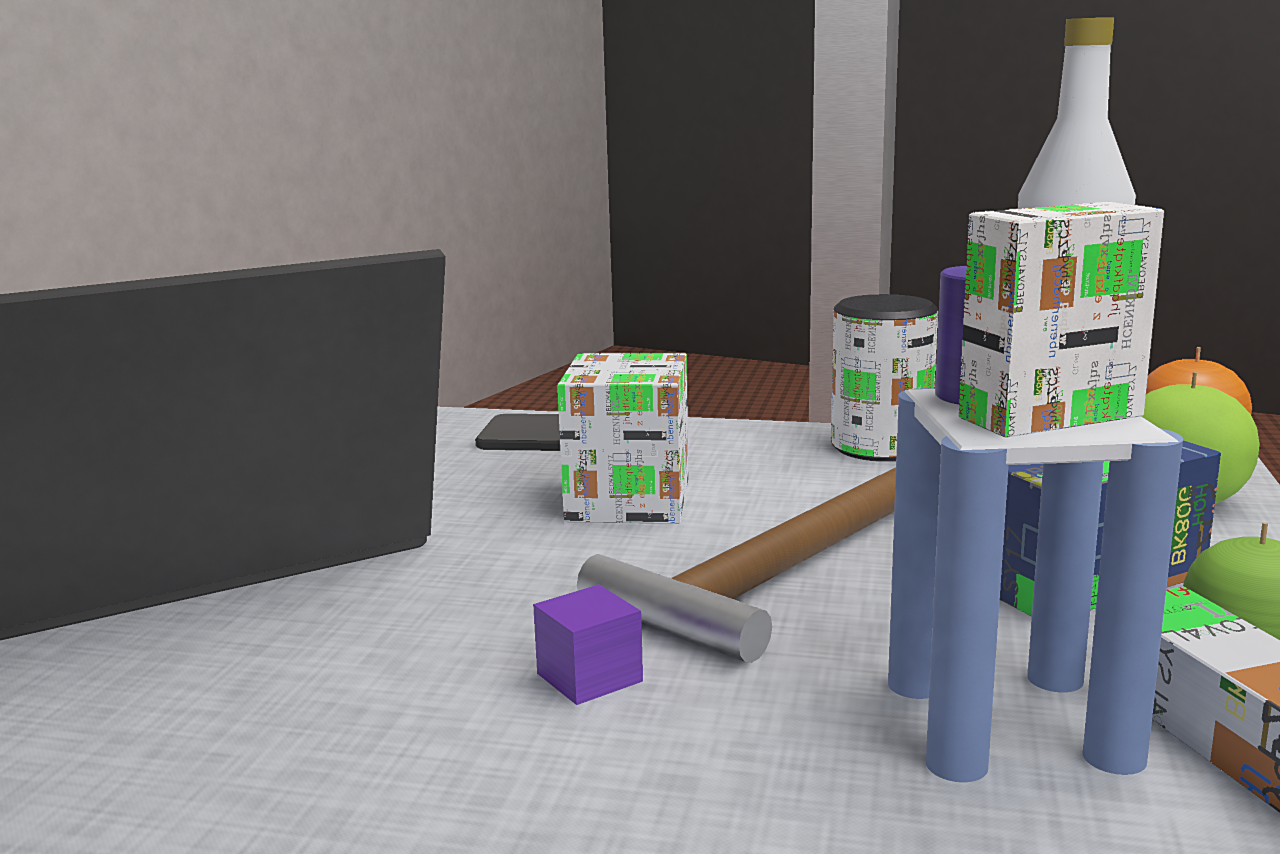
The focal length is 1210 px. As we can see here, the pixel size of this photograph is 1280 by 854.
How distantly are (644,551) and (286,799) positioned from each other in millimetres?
288

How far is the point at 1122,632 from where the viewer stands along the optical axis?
0.474m

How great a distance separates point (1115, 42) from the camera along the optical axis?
366.0 centimetres

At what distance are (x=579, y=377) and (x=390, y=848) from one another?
36.4 centimetres

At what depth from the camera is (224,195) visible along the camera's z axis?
3.068 meters

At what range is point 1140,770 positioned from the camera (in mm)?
492

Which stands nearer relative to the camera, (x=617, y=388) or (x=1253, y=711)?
(x=1253, y=711)

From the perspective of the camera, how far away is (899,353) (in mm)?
844

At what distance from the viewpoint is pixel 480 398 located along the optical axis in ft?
13.520

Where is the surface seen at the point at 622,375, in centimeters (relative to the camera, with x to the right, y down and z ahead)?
(-1.1, -3.3, 76.3)

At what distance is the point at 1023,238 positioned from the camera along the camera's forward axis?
0.438 m

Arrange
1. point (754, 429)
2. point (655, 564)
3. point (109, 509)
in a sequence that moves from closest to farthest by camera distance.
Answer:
point (109, 509), point (655, 564), point (754, 429)

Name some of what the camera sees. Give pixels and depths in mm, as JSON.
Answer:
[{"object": "can", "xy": [878, 368], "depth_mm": 849}]

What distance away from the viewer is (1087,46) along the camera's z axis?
0.790 metres

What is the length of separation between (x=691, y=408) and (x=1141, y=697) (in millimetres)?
3478

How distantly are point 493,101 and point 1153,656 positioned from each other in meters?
3.757

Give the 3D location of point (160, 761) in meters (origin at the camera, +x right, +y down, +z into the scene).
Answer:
(-0.206, 0.144, 0.519)

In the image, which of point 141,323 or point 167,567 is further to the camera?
point 167,567
